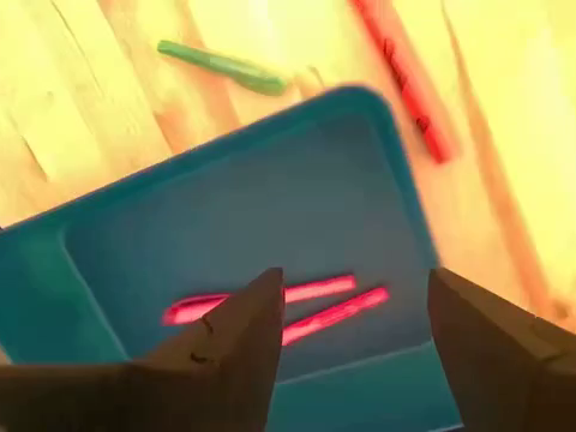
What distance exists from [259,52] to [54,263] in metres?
0.205

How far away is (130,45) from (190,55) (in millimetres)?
40

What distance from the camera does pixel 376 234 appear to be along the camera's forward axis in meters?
0.245

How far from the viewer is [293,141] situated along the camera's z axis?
23.9 cm

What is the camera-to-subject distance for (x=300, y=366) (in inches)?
11.12

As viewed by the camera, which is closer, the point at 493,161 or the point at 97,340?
the point at 493,161

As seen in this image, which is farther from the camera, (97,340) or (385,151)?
(97,340)

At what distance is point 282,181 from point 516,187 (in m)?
0.143

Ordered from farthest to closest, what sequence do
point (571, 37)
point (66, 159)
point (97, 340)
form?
point (97, 340) > point (66, 159) > point (571, 37)

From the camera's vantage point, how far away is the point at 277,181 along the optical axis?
24.8 centimetres

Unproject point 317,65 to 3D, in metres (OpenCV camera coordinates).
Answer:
(0.018, -0.088, 0.227)

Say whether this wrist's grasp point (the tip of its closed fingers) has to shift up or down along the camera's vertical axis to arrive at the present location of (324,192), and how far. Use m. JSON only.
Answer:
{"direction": "up", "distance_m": 0.034}

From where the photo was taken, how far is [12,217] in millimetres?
294

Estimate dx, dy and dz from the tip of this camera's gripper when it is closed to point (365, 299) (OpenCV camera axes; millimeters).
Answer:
(32, 36, 147)

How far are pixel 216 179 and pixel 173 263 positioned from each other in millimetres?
70

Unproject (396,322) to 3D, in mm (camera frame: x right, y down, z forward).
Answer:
(74, 72, 259)

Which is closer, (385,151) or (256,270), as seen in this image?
(385,151)

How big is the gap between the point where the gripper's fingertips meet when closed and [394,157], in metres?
0.141

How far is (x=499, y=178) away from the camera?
0.734 feet

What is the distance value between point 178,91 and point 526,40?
20.4 cm

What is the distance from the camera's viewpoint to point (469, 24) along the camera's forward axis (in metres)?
0.206

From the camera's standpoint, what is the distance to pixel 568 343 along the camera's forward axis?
6.0cm

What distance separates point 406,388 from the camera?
27.1 centimetres

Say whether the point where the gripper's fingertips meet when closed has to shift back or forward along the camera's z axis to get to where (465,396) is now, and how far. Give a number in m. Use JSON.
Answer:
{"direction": "back", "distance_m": 0.026}

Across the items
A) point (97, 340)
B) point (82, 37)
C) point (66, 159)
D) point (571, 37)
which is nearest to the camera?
point (571, 37)

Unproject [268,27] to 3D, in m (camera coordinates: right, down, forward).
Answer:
(-0.011, -0.109, 0.226)

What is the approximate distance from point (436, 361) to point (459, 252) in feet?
0.267
